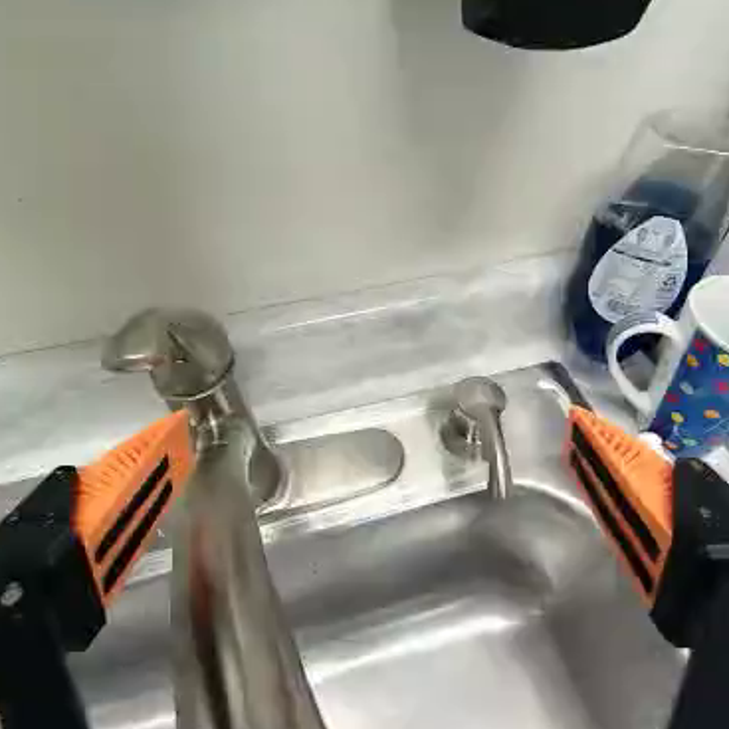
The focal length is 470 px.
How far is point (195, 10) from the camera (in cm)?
24.6
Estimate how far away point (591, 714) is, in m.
0.416
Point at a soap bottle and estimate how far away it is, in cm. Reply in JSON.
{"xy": [664, 212], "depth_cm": 33.1}
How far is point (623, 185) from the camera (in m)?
0.355
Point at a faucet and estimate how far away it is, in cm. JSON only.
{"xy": [246, 708], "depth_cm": 13.7}
